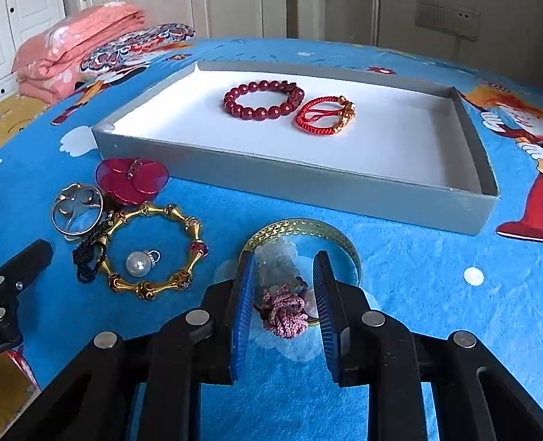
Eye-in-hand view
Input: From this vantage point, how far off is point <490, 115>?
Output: 10.5 in
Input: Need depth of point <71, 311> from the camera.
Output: 5.3 in
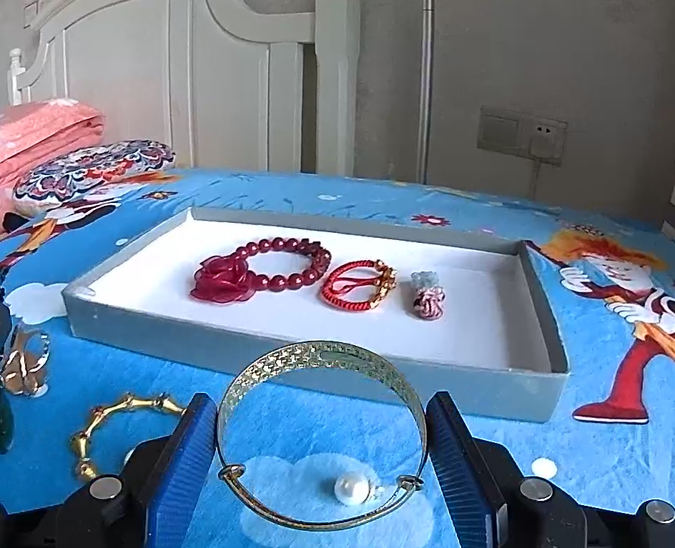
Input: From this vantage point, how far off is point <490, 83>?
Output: 30.6 in
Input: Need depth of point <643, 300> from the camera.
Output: 12.6 in
